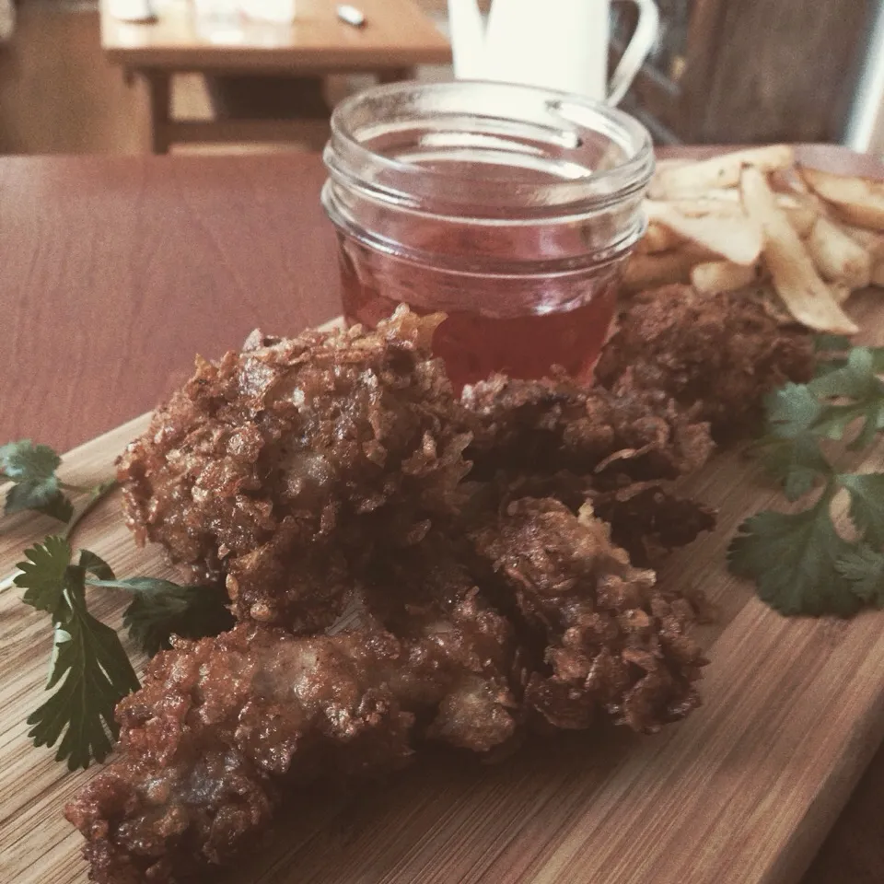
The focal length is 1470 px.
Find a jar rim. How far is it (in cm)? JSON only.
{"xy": [500, 191], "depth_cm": 30.2}
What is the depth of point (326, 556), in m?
0.256
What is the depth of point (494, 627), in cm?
25.2
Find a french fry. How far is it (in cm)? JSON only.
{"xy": [790, 261], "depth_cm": 37.8}
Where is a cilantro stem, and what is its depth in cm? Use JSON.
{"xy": [90, 505], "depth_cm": 30.3}
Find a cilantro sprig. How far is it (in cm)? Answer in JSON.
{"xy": [75, 657], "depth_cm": 25.9}
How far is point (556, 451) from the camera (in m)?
0.284
